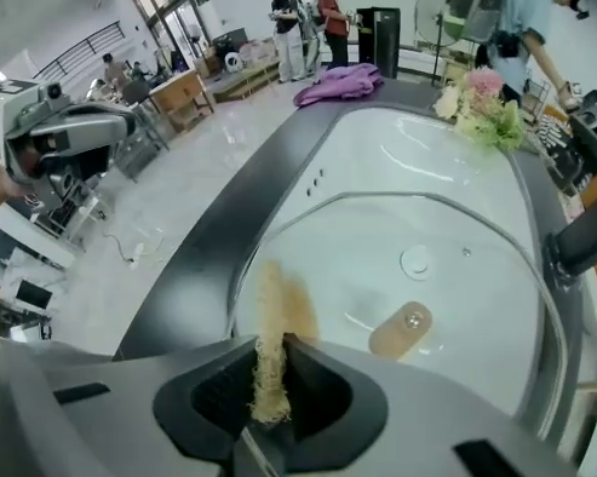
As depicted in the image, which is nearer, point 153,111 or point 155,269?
point 155,269

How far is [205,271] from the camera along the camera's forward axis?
16.0 centimetres

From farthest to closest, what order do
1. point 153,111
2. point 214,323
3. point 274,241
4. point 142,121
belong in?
1. point 153,111
2. point 142,121
3. point 274,241
4. point 214,323

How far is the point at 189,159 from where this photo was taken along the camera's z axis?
1812mm

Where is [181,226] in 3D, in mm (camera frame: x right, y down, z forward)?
(-952, -101, 1311)

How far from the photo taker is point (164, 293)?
155 millimetres

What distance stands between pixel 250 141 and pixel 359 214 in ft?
6.136

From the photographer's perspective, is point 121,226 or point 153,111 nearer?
point 121,226

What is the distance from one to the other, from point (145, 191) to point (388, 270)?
7.935ft

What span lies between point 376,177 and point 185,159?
7.396 feet

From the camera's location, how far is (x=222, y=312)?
0.458 ft

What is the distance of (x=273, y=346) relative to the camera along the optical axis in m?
0.090

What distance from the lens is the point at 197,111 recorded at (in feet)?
7.438

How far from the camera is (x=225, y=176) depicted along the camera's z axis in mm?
1533

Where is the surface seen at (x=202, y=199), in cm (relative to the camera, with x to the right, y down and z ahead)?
(-81.8, -34.7, 143.2)

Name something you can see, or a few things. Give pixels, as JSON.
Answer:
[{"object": "glass", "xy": [437, 256]}]

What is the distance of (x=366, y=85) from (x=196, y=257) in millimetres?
405

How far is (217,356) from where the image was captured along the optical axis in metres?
0.066
